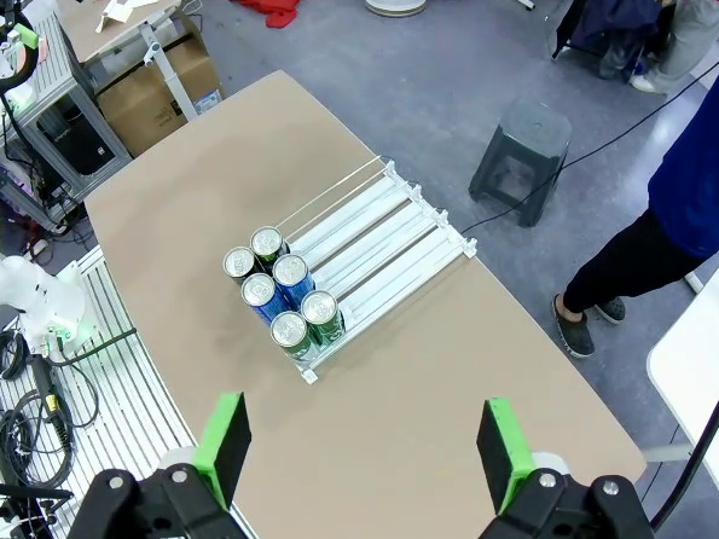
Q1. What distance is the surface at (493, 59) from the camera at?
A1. 2.21m

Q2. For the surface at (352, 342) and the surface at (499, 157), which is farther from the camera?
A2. The surface at (499, 157)

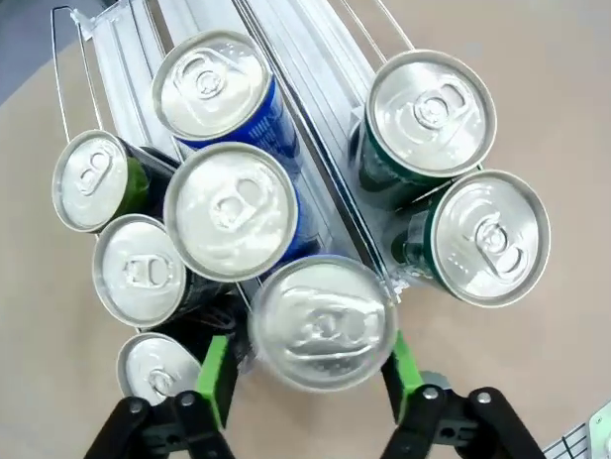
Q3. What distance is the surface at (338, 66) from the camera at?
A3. 0.27m

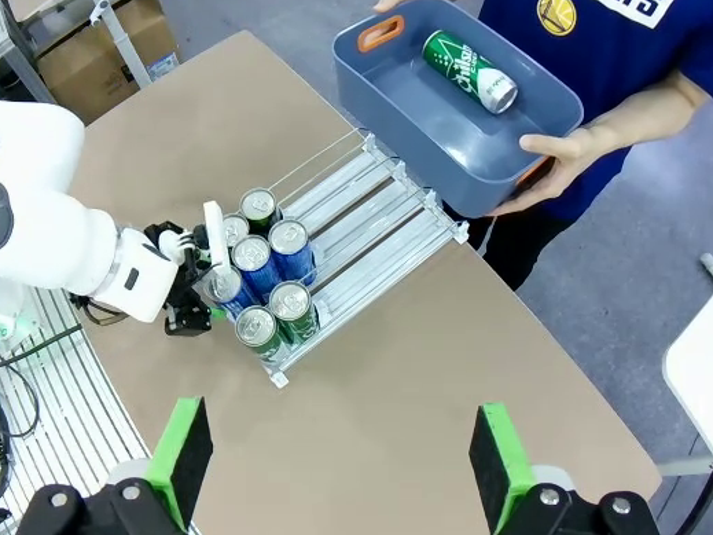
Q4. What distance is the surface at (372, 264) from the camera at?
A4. 0.77m

